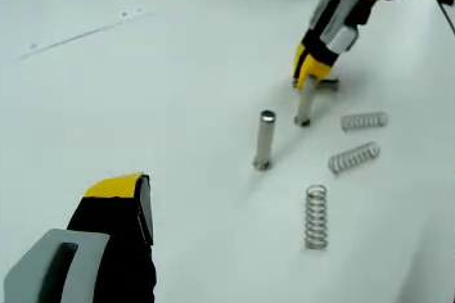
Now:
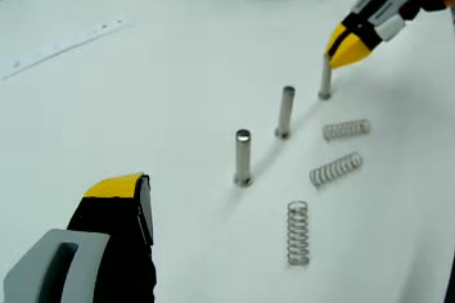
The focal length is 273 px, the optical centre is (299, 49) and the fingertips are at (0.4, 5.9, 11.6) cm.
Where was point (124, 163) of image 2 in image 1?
[135, 155]
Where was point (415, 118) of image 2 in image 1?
[430, 112]
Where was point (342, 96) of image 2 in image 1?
[360, 90]
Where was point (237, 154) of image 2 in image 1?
[258, 136]
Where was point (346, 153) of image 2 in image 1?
[364, 142]
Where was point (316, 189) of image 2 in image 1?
[335, 176]
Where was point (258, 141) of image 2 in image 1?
[278, 128]
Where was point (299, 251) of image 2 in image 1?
[317, 234]
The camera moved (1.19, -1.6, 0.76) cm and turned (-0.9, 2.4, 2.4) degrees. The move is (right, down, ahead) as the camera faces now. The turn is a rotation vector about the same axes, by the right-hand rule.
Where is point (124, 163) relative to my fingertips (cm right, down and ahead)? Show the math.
In image 1: (135, 155)
Lens distortion: too large to triangulate
Depth ≈ 20.0 cm
Right of the camera ≈ -16.4 cm
Down from the camera ≈ 10.7 cm
From the fingertips = (right, down, depth) - fingertips = (-16.4, 10.7, 20.0) - (0.4, 5.9, 11.6) = (-16.8, 4.8, 8.4) cm
Would the fingertips close on that exact spot? no
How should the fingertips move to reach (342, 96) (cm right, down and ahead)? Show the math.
In image 1: (360, 90)
Lens distortion: small
With the camera's turn undone = (360, 90) rotated by (0.9, -2.4, -2.4) degrees = (350, 83)
Disparity in y = 83 - 96 = -13 px
Pixels from centre = 83 - 49 = 34 px
Depth = (focal length * move down - pixels from centre * move ahead) / disparity = (273 * (-1.6) - 34 * 0.76) / (-13) = (-436.8 - 25.84) / (-13) = -462.64 / (-13) = 35.6 cm
Right of the camera ≈ 5.7 cm
Down from the camera ≈ 6.3 cm
From the fingertips = (right, down, depth) - fingertips = (5.7, 6.3, 35.6) - (0.4, 5.9, 11.6) = (5.3, 0.4, 24.0) cm
Would the fingertips close on that exact spot? no
